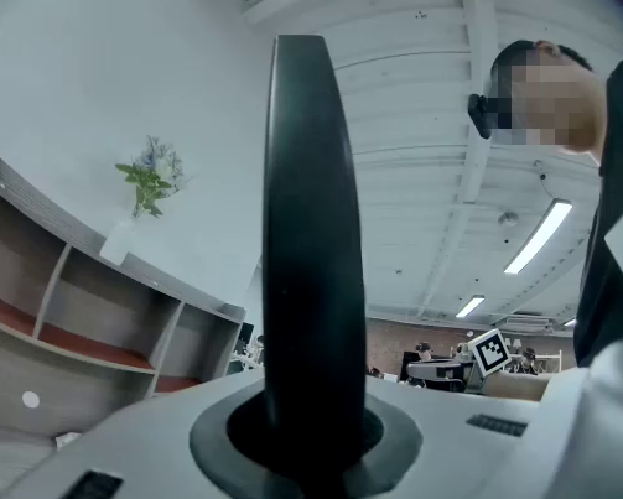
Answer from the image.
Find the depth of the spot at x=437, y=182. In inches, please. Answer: 64.8 inches
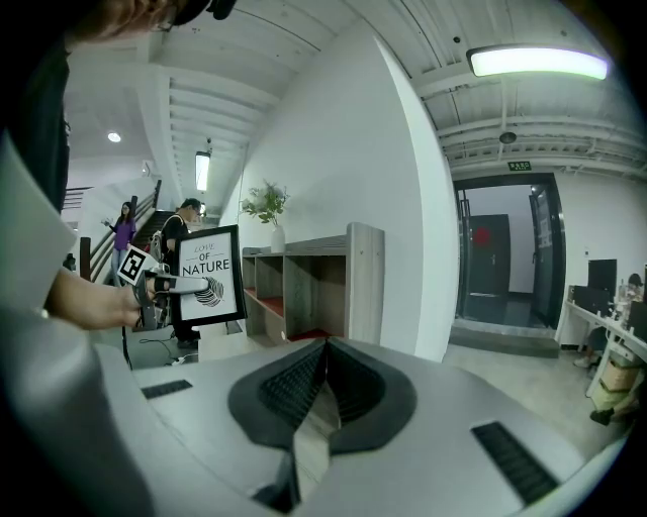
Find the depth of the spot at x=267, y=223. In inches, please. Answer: 38.3 inches
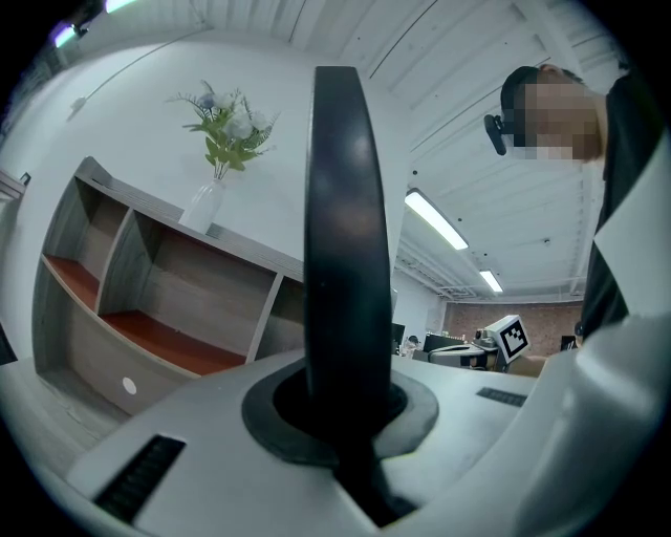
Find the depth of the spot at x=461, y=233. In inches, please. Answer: 82.6 inches
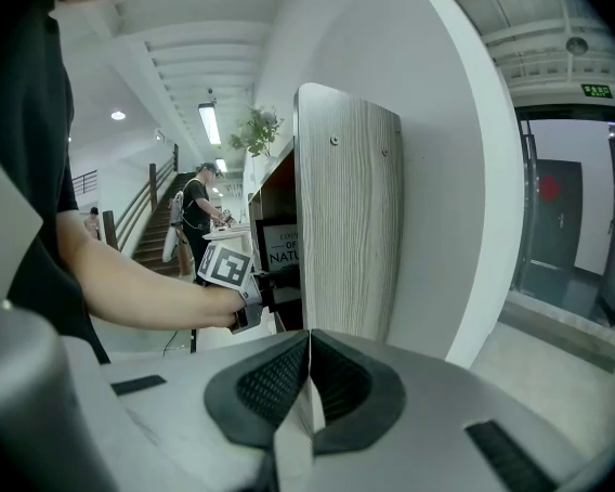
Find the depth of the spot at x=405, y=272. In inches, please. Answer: 7.4 inches
